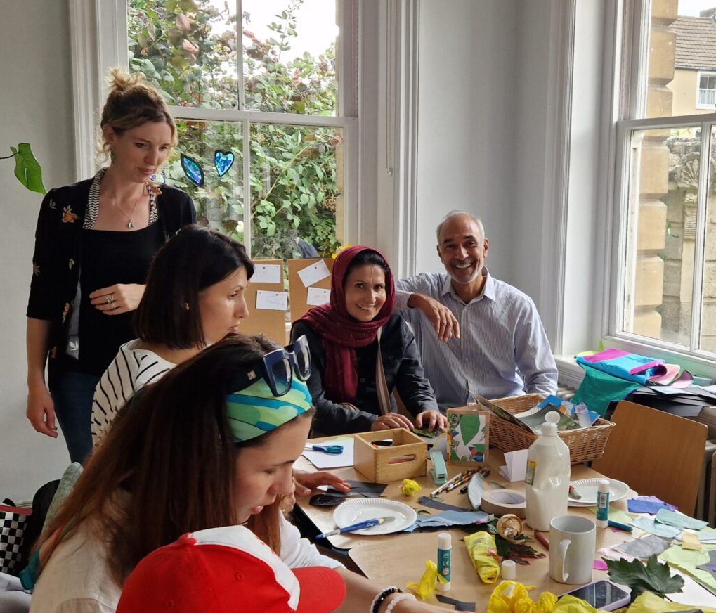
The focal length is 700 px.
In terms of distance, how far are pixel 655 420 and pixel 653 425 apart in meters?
0.02

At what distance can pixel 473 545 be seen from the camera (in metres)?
1.33

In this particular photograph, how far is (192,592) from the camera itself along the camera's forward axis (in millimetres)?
574

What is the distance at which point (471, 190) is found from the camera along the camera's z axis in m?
3.31

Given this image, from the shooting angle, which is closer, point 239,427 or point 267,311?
point 239,427

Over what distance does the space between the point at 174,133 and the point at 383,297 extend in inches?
34.7

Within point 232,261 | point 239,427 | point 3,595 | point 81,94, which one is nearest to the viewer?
point 239,427

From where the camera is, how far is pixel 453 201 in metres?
3.28

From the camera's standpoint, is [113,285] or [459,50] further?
[459,50]

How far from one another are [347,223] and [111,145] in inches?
59.6

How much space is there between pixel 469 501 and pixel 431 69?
218 centimetres

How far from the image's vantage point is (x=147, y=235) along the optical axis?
6.66 ft

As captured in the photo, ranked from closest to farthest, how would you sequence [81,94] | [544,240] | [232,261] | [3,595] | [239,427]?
1. [239,427]
2. [3,595]
3. [232,261]
4. [81,94]
5. [544,240]

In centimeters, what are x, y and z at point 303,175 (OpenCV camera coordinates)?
(-25, -60, 323)

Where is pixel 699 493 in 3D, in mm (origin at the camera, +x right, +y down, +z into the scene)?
(1144, 627, 2344)

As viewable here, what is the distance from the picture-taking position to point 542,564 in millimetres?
1310

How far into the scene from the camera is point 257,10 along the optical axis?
3.04 meters

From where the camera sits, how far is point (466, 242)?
271 centimetres

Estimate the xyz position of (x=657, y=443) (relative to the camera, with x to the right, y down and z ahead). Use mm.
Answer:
(867, 398, 2027)

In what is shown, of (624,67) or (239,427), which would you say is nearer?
(239,427)

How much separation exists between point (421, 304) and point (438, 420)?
59 centimetres

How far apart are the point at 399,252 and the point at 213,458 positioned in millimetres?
2424

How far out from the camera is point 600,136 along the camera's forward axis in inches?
121
